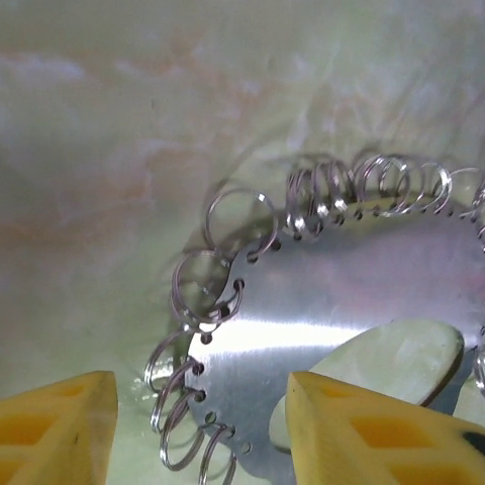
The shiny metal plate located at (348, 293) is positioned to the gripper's right.
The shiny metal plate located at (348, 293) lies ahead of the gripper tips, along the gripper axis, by 5.8 centimeters.
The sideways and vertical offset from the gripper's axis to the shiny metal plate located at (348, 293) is 5.7 centimeters to the right and 2.1 centimeters down.
